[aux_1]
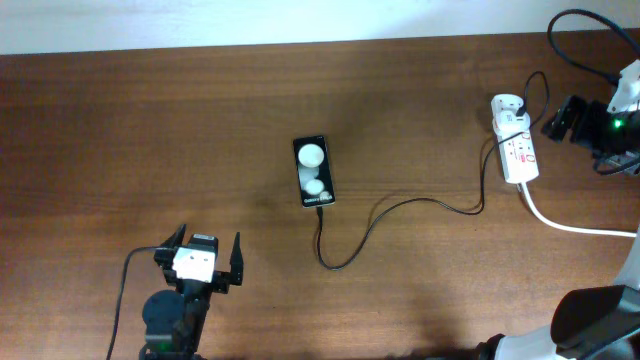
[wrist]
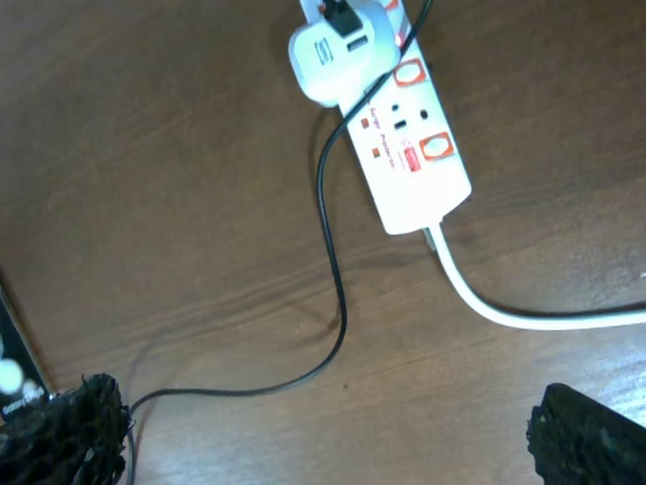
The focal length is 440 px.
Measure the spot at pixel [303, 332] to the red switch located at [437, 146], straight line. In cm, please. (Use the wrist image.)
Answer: The straight-line distance between the spot at pixel [303, 332] and the red switch located at [437, 146] is 17.9 centimetres.
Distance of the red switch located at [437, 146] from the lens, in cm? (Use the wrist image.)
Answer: The red switch located at [437, 146] sits 29.6 centimetres from the camera.
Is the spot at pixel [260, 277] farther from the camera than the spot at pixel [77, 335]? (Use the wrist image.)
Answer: No.
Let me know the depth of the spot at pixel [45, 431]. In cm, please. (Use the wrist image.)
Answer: From where the picture was taken, the spot at pixel [45, 431] is about 7.2 centimetres away.
